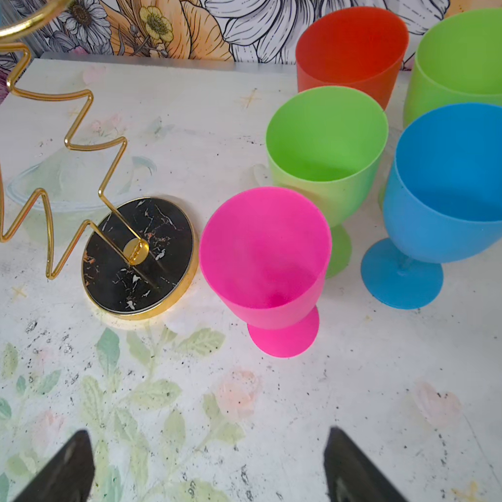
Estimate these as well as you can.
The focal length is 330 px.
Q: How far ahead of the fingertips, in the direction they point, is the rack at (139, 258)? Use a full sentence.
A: The gripper's remaining advance to be level with the rack at (139, 258) is 30.4 centimetres.
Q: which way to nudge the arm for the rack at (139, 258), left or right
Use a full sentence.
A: Measured against the claw, the rack at (139, 258) lies left.
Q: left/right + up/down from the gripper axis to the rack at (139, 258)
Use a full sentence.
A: The in-plane displacement from the gripper axis to the rack at (139, 258) amounts to 8.1 centimetres to the left and 9.6 centimetres down.
